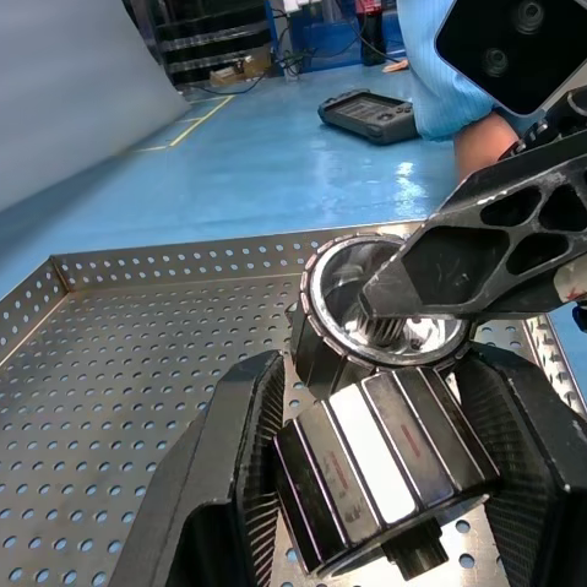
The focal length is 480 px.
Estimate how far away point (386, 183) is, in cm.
52.6
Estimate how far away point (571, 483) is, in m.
0.06
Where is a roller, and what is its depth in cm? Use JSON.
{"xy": [378, 458], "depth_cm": 7.5}
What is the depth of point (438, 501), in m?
0.07
